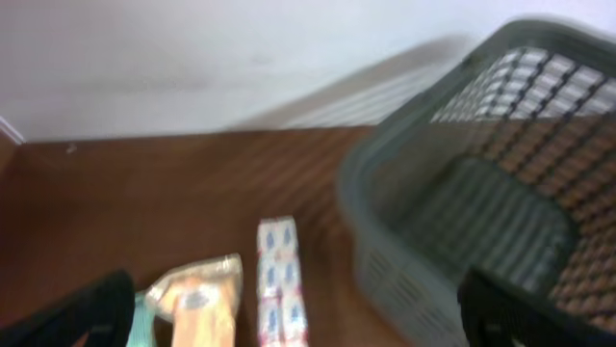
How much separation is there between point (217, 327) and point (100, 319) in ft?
1.332

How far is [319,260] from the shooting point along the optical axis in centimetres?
51.2

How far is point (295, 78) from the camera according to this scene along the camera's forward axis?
586 mm

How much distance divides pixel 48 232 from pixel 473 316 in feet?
2.216

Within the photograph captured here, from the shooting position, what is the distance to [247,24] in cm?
49.7

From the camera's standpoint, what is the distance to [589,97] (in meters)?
0.451

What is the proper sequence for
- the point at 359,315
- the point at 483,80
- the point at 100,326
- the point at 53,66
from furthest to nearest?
the point at 53,66, the point at 359,315, the point at 483,80, the point at 100,326

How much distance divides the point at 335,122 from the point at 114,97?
0.439 metres

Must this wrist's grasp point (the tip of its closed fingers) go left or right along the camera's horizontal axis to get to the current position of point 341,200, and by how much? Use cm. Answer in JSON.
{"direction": "right", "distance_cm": 2.7}

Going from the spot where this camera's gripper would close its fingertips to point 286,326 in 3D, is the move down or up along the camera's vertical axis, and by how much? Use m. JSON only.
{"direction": "down", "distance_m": 0.158}

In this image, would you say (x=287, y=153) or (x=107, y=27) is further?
(x=287, y=153)

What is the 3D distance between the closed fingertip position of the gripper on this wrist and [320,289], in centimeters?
41.6

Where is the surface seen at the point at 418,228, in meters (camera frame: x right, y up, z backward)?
(0.182, -0.091, -0.521)

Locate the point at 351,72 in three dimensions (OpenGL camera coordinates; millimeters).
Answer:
(79, 190, -583)

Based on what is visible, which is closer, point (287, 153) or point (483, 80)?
point (483, 80)

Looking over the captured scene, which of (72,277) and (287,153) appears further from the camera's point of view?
(287,153)

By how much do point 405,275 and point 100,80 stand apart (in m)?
0.604

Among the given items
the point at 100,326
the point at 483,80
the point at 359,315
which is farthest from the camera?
the point at 359,315

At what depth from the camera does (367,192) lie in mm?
269

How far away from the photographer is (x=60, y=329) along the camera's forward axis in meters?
0.065

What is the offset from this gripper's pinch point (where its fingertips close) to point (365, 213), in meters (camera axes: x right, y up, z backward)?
(0.045, 0.003, -0.154)

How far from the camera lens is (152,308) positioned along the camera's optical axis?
431 mm

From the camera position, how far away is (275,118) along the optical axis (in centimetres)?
66.1

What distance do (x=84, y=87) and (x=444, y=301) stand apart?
0.663 m

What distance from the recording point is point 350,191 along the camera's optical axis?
260 millimetres

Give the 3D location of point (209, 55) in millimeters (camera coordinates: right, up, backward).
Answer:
(-171, 204, -534)

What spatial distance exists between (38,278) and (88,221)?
10.7cm
